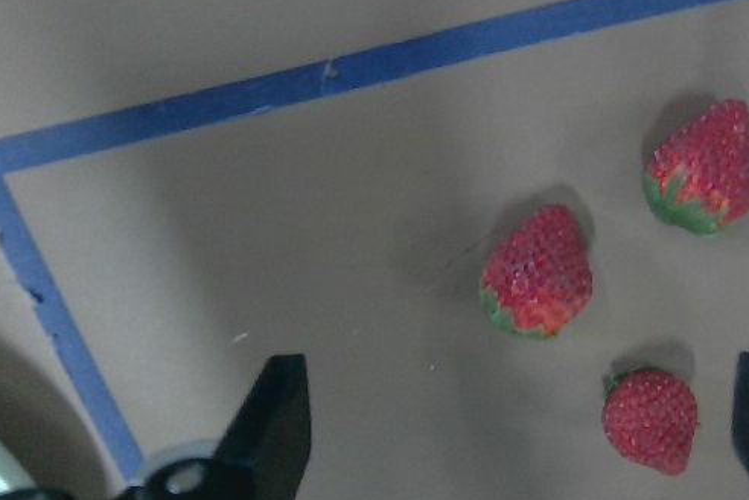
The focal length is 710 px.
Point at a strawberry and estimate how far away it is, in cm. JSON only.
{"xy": [536, 281], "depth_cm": 19.7}
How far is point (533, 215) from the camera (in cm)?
21.1
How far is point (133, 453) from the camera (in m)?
0.236
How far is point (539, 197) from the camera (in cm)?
21.5
